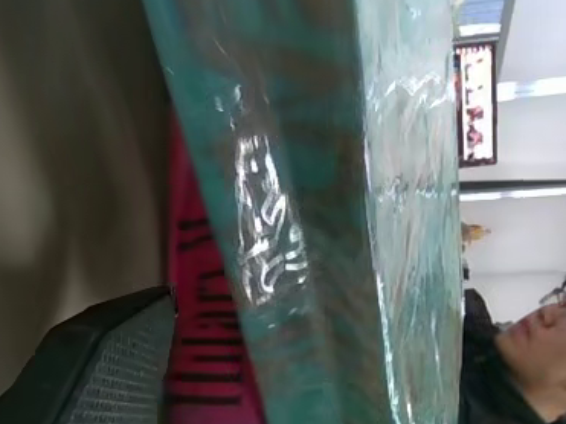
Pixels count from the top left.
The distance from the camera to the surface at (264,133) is 3.0 in.
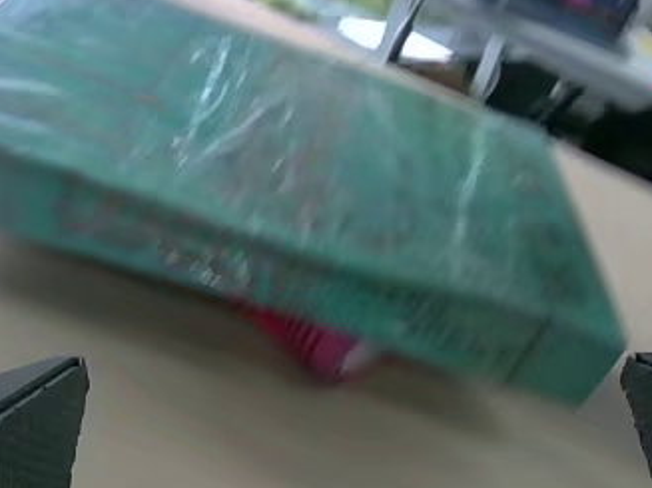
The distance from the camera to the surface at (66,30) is 11.7 in.
